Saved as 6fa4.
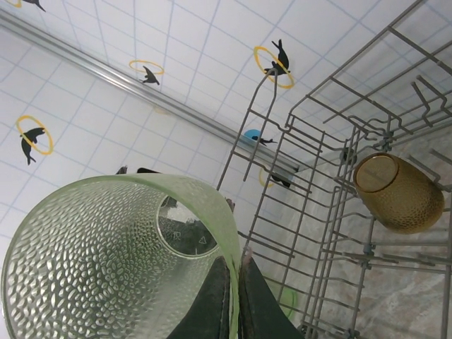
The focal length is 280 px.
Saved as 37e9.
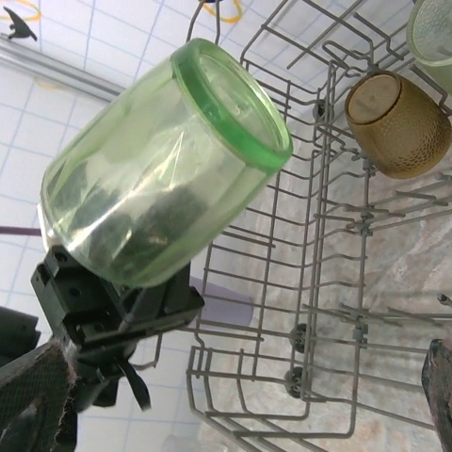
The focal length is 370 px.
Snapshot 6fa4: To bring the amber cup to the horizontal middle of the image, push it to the left.
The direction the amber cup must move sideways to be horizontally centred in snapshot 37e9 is left.
